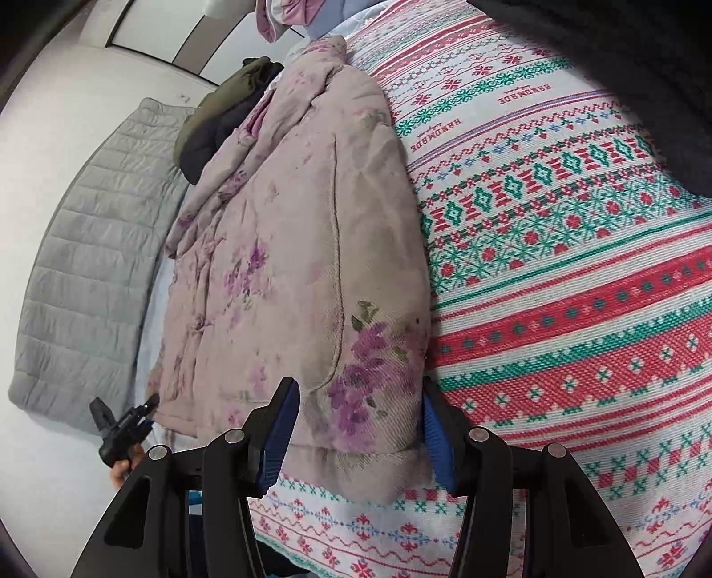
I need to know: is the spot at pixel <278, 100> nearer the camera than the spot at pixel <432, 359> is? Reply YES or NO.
NO
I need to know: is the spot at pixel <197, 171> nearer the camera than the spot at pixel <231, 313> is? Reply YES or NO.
NO
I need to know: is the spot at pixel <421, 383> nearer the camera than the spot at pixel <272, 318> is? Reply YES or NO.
YES
